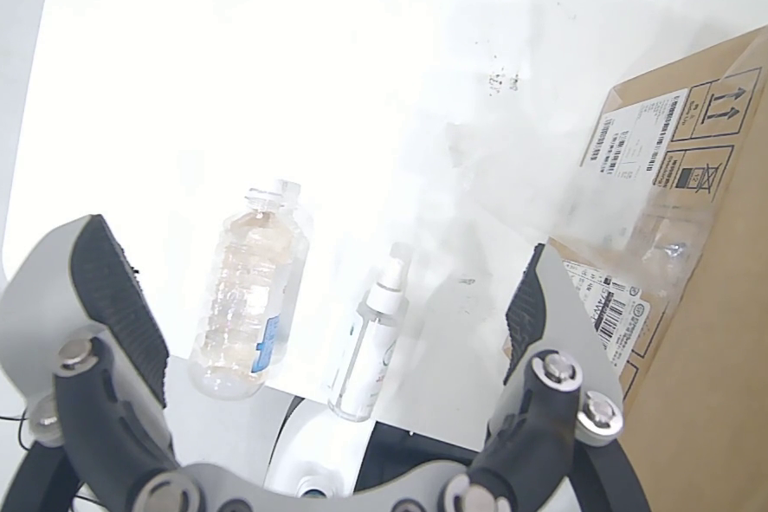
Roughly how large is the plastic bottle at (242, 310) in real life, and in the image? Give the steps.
Physical size ≈ 17.2 cm
Endpoints: (220, 397), (274, 189)
Size in the image = sqrt((274 - 220)^2 + (397 - 189)^2) = 215 px
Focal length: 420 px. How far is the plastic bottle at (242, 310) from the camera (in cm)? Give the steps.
Distance = focal length * physical size / size in the image = 420 * 17.2 / 215 = 33.6 cm
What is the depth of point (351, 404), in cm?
33.9
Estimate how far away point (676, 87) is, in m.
0.222
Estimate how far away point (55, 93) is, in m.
0.371
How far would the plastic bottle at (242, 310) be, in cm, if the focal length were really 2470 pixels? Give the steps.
Distance = focal length * physical size / size in the image = 2470 * 17.2 / 215 = 197.6 cm
